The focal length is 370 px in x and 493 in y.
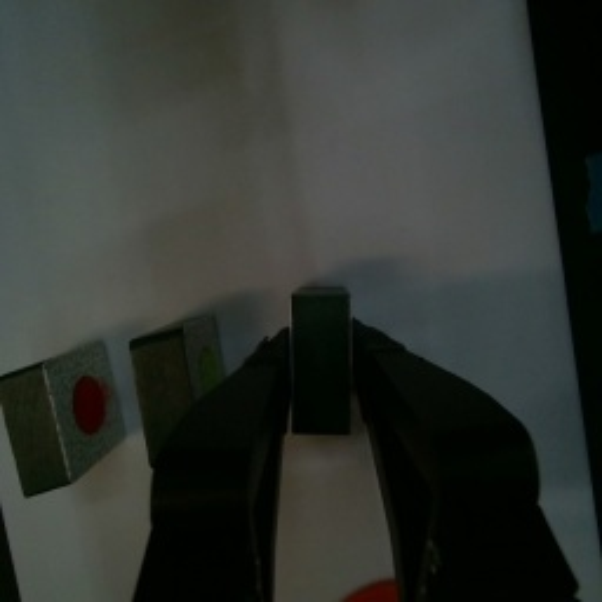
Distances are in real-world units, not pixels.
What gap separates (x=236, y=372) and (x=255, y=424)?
26mm

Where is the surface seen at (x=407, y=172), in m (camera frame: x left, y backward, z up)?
(-0.045, -0.157, 0.041)

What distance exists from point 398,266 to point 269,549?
0.099 metres

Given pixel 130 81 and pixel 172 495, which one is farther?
pixel 130 81

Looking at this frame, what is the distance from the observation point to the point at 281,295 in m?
0.165

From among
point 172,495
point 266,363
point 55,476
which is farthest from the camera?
point 55,476

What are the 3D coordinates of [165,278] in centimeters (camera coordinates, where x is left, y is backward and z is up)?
(6.4, -17.0, 0.8)

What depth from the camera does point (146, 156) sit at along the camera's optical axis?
168 mm

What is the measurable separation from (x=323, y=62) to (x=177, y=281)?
3.84 inches

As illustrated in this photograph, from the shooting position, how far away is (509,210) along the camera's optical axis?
15.3 centimetres

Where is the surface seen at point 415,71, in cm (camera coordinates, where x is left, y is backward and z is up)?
(-4.7, -15.4, 7.3)

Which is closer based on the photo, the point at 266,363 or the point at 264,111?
the point at 266,363

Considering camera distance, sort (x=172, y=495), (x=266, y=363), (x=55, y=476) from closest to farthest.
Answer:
(x=172, y=495) < (x=266, y=363) < (x=55, y=476)

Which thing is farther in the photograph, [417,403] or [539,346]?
[539,346]

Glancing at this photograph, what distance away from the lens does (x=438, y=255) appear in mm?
157

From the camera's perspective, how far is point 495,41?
0.151m

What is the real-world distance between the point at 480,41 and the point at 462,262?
0.226 feet

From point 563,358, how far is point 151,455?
17.0 cm

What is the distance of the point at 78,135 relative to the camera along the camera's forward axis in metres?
0.170

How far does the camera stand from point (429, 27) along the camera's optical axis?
153mm

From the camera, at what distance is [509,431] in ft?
0.242

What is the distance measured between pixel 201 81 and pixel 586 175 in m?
0.166

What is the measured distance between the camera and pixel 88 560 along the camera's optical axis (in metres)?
0.181
